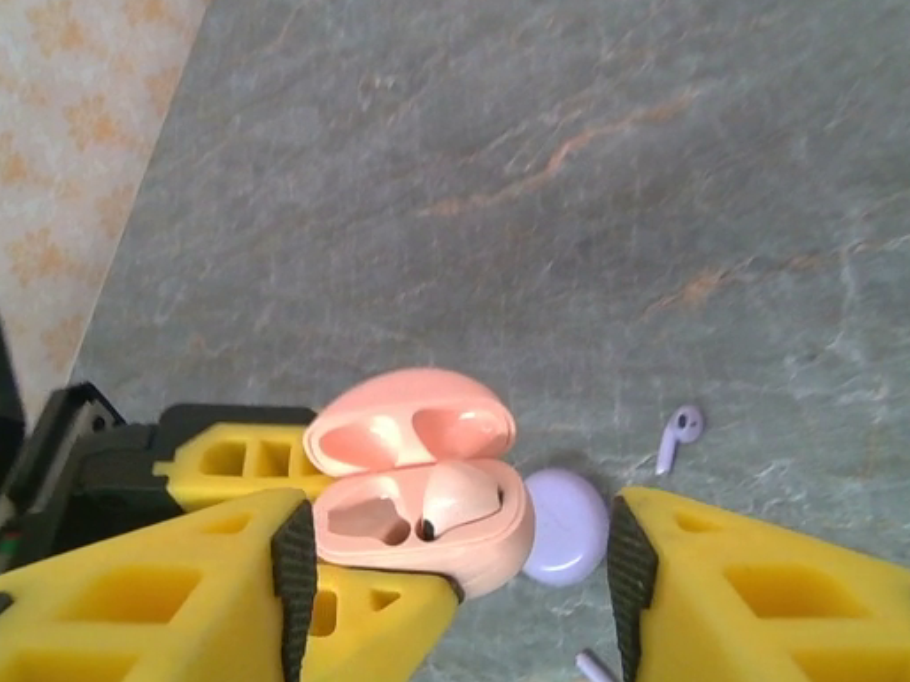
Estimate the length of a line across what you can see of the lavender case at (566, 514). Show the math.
True size ≈ 4.7 cm
Edges: (564, 586), (568, 472)
Size in the image = sqrt((568 - 564)^2 + (586 - 472)^2) = 114 px
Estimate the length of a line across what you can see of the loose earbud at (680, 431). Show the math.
True size ≈ 2.9 cm
Edges: (657, 460), (698, 409)
Size in the image = sqrt((698 - 657)^2 + (460 - 409)^2) = 65 px
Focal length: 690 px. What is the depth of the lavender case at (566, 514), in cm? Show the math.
Depth = focal length * true size / size in the image = 690 * 4.7 / 114 = 28.4 cm
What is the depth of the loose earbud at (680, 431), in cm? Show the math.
Depth = focal length * true size / size in the image = 690 * 2.9 / 65 = 30.8 cm
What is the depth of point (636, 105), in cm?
37.4
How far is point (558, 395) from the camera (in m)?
0.35
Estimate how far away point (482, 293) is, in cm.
39.3
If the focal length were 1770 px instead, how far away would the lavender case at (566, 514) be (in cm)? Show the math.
Depth = focal length * true size / size in the image = 1770 * 4.7 / 114 = 73.0 cm
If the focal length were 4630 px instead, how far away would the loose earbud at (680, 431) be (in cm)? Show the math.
Depth = focal length * true size / size in the image = 4630 * 2.9 / 65 = 206.6 cm
